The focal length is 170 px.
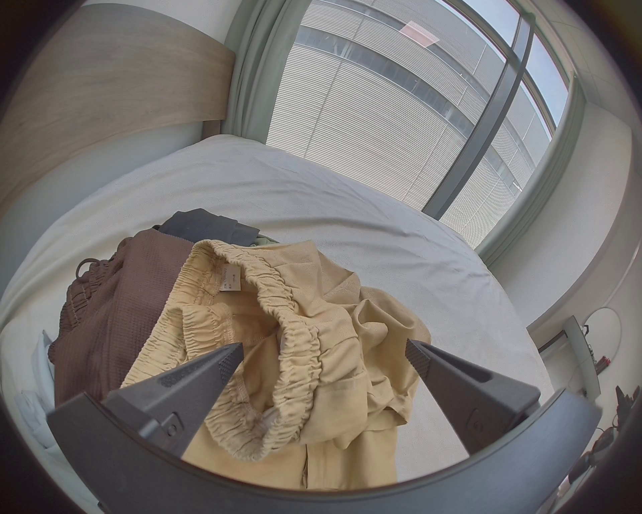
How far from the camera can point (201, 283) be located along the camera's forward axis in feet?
0.491

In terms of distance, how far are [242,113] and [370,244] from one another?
38.52 inches

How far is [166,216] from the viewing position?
24.6 cm

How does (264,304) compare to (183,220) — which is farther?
(183,220)

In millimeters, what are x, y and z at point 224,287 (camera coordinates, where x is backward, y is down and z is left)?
(-166, 31, 101)

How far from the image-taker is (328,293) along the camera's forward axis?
222 millimetres

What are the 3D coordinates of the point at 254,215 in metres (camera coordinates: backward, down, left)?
(-0.344, -0.088, 0.139)

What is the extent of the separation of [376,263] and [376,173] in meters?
1.005

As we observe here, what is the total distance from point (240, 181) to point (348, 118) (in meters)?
0.883

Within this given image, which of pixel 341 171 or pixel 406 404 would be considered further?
pixel 341 171

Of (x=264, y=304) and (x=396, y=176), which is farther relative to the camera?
(x=396, y=176)

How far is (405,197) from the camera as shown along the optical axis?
1264 millimetres

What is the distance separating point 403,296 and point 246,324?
1.038 ft

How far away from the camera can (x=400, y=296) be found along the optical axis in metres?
0.341

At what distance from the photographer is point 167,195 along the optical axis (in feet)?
0.933

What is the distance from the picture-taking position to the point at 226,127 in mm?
764

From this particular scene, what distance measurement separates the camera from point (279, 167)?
644mm

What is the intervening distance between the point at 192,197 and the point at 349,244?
1.229 feet

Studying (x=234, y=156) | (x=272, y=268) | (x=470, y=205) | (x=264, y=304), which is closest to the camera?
(x=264, y=304)

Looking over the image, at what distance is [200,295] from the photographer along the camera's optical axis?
144 millimetres

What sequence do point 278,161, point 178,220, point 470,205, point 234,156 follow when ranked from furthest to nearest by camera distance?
1. point 470,205
2. point 278,161
3. point 234,156
4. point 178,220

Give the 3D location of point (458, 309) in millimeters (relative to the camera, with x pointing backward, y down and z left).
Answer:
(-401, 147, -394)

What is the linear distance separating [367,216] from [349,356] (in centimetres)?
54.4
